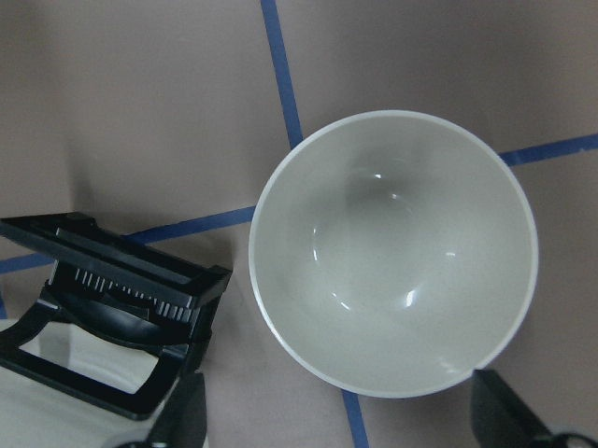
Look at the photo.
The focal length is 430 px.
- nearer to lens (the spot at x=476, y=324 / the spot at x=132, y=387): the spot at x=476, y=324
- depth reading for the spot at x=220, y=365: 31cm
- the spot at x=575, y=299 depth estimate: 29cm
